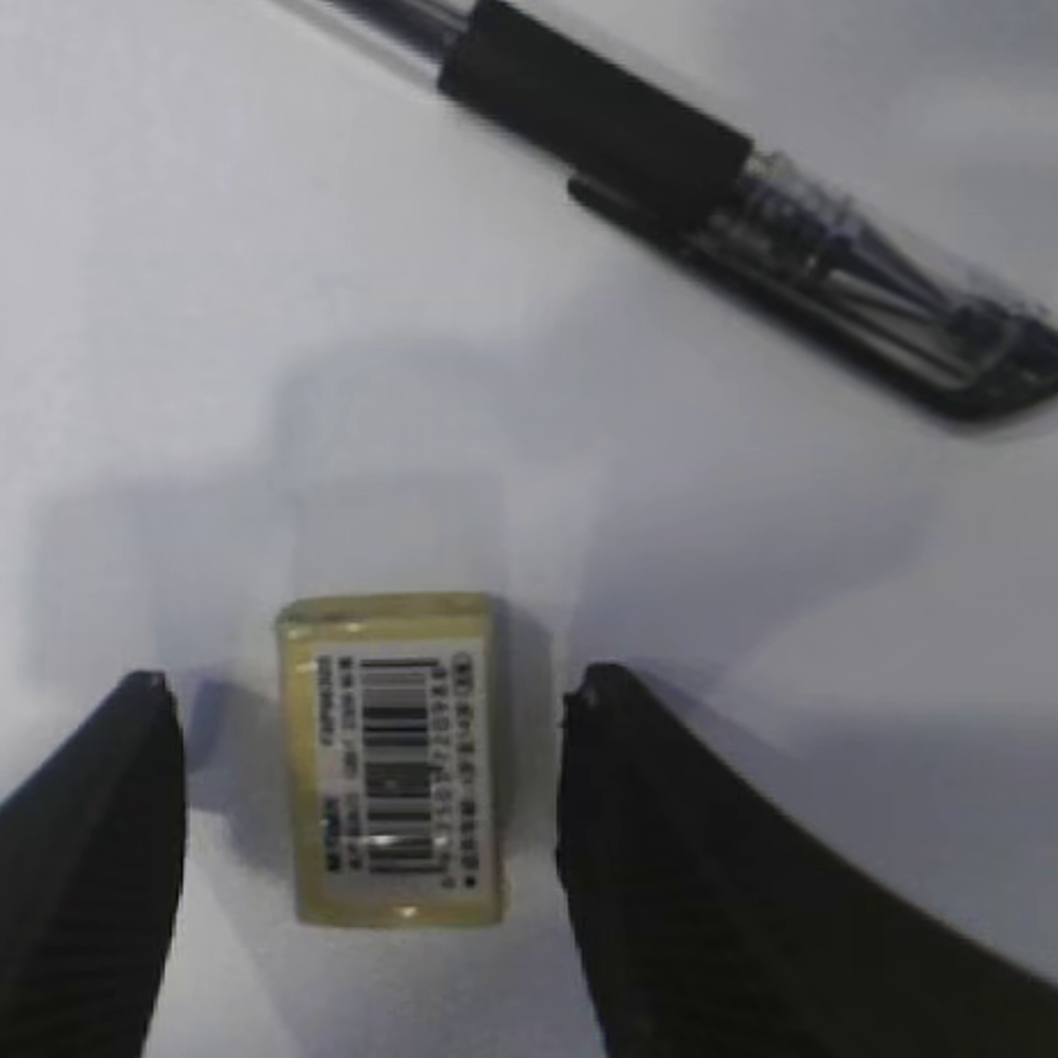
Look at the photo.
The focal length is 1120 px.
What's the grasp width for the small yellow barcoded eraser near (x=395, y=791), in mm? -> 22 mm or so.
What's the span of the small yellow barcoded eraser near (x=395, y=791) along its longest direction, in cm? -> Approximately 3 cm.
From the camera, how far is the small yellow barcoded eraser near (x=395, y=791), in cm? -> 11 cm or so.
